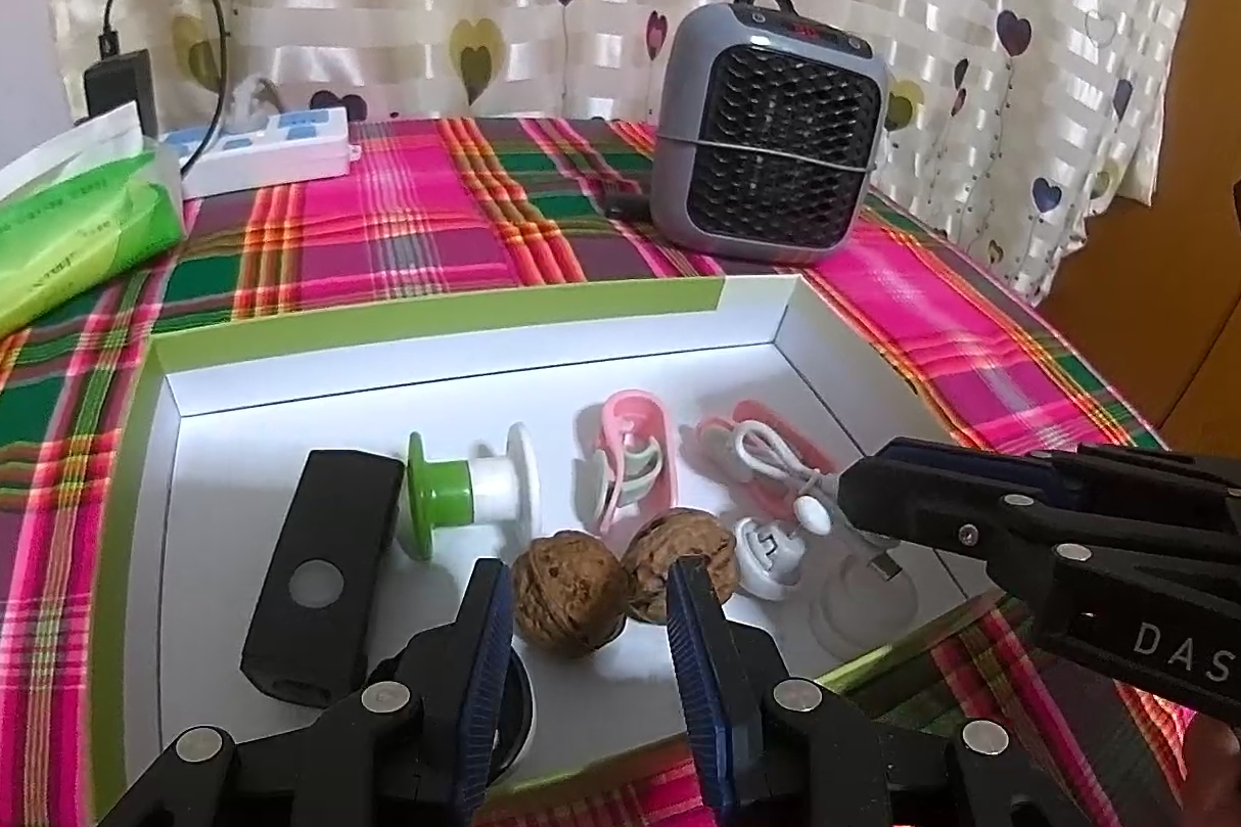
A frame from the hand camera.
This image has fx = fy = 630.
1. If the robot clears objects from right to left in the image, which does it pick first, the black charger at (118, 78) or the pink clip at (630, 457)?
the pink clip
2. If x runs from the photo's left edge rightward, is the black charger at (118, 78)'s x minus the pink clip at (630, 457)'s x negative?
yes
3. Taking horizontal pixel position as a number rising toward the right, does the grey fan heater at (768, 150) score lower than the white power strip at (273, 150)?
no
